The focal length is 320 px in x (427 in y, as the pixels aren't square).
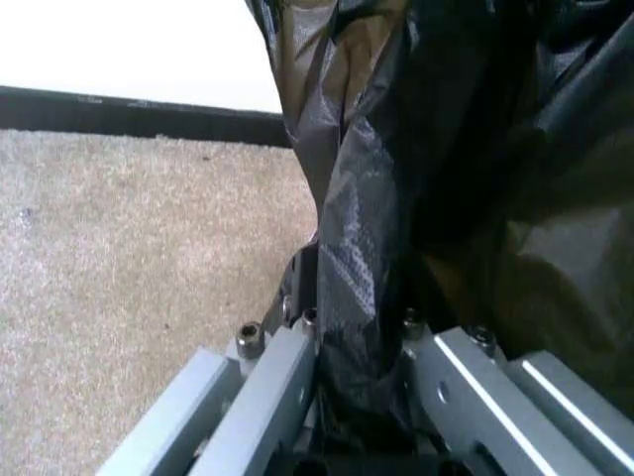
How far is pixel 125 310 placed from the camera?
0.398 m

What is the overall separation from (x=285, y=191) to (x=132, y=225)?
0.228 metres

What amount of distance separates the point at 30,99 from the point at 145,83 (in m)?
0.159

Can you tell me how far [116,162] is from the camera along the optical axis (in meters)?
0.484

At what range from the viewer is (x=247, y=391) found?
0.072 meters

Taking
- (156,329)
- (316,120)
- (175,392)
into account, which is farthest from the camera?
(156,329)

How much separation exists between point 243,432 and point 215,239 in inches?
16.74

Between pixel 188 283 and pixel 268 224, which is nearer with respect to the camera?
pixel 188 283

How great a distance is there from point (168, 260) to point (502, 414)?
44.4 centimetres

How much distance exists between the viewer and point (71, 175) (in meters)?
0.461

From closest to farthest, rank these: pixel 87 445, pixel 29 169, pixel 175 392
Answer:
1. pixel 175 392
2. pixel 87 445
3. pixel 29 169

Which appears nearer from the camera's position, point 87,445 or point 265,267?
point 87,445

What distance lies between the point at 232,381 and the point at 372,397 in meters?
0.037

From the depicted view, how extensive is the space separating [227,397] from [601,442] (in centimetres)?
8.0

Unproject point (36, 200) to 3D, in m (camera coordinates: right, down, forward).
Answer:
(-0.384, -0.039, 0.434)

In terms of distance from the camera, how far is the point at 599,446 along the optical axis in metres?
0.064

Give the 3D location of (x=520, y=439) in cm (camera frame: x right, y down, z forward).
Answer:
(3.8, 2.8, 6.0)

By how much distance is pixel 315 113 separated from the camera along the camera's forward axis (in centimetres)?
12.4

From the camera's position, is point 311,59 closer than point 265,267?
Yes

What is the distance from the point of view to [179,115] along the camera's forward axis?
1.639 feet

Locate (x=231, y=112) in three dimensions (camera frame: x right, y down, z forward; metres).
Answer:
(-0.136, -0.151, 0.511)

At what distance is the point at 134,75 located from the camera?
45.4cm

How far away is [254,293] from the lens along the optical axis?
0.445 m
